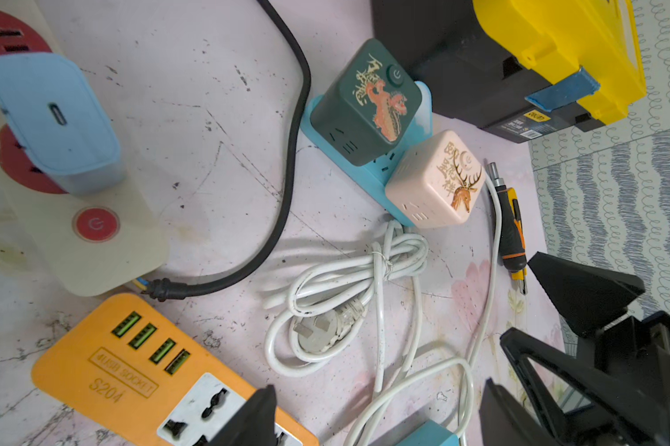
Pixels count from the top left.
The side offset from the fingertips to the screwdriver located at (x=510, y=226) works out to nineteen centimetres to the right.
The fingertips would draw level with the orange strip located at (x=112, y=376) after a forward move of four centimetres.
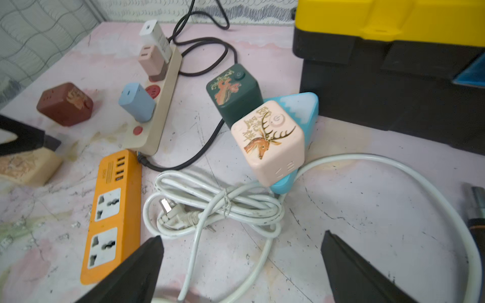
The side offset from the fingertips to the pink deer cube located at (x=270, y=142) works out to three centimetres to the right.
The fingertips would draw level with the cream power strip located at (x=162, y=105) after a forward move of twenty-five centimetres.
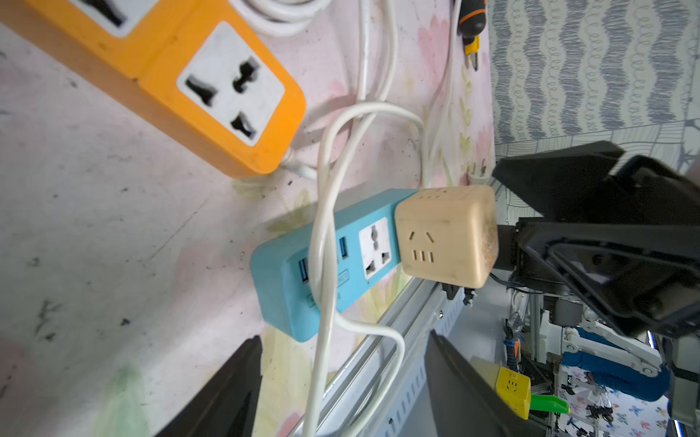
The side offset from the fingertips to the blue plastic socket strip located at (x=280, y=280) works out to three centimetres to the left.
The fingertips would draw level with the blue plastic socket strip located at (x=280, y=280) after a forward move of three centimetres.
